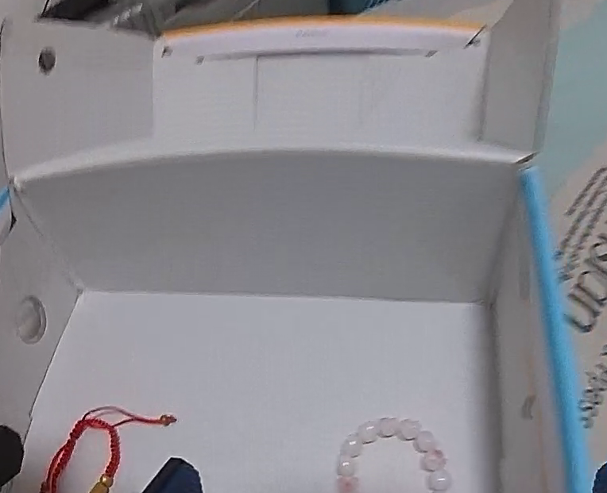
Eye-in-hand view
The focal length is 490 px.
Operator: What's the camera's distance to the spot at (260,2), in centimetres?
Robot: It's 68.9 centimetres away.
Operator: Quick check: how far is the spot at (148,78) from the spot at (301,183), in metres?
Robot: ~0.319 metres
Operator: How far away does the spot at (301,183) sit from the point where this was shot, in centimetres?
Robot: I'd estimate 27.3 centimetres.
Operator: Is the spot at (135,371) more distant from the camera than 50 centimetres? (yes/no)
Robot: No.
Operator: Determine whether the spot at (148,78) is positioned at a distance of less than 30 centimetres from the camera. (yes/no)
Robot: No.
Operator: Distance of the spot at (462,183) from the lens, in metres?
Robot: Around 0.251 metres.
